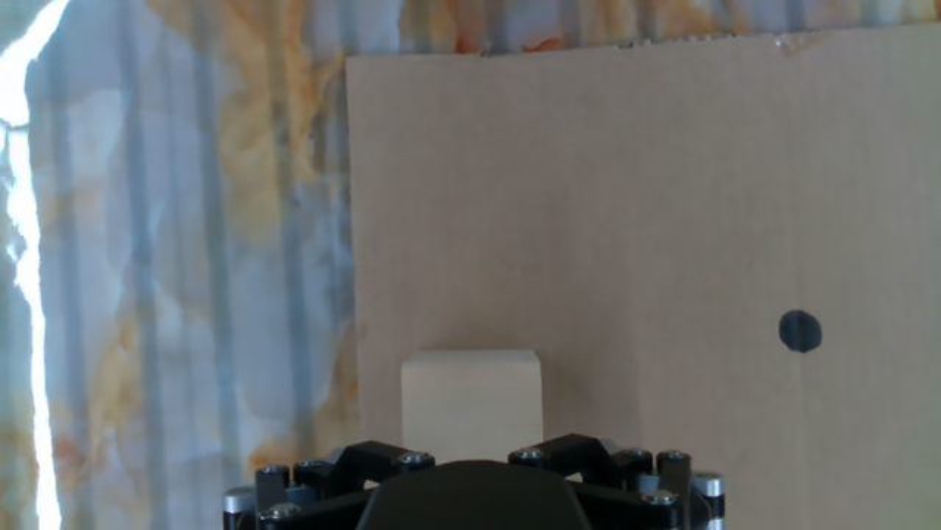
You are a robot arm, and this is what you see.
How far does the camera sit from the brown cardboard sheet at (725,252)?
13.7 in
